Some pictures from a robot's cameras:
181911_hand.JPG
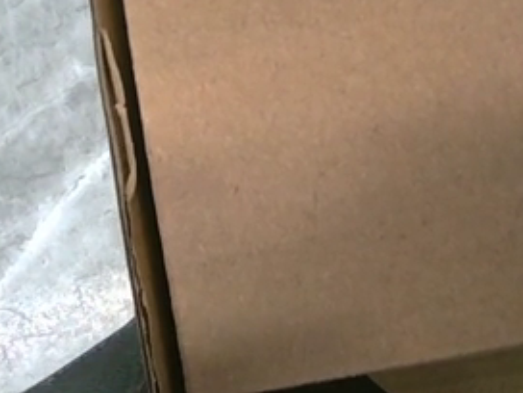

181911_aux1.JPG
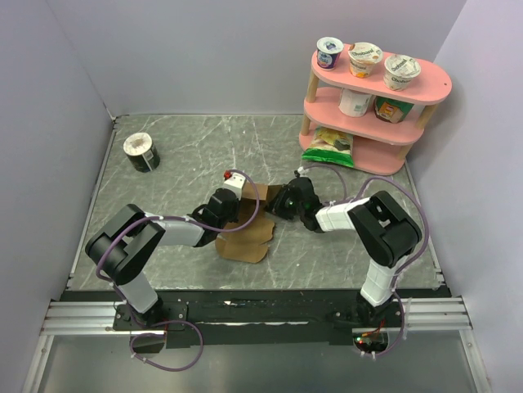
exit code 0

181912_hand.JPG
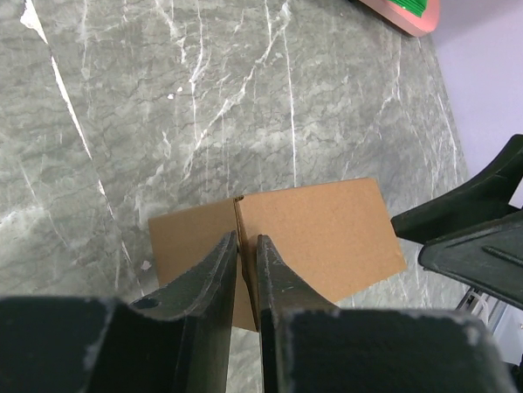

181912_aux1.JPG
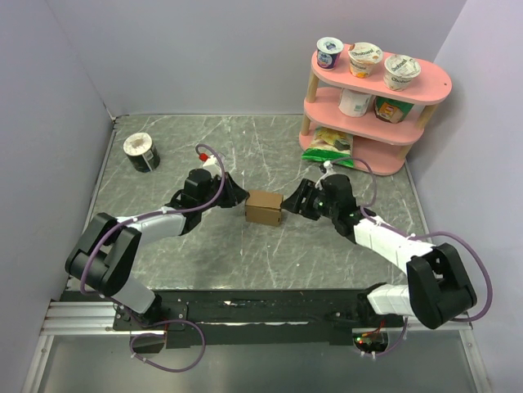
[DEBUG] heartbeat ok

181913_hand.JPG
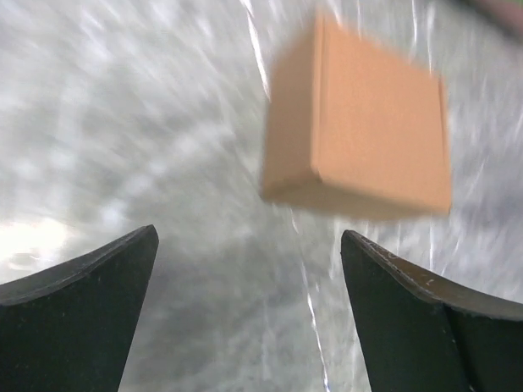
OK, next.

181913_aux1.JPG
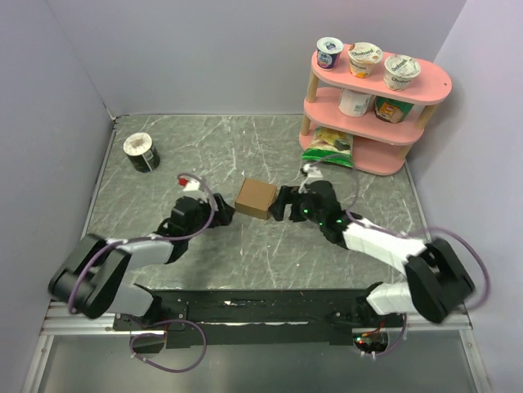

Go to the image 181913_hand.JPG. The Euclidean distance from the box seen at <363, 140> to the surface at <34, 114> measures eighteen centimetres.
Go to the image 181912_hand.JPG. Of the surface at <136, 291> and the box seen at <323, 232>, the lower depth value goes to the box seen at <323, 232>.
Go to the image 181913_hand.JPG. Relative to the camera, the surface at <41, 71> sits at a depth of eighteen centimetres.
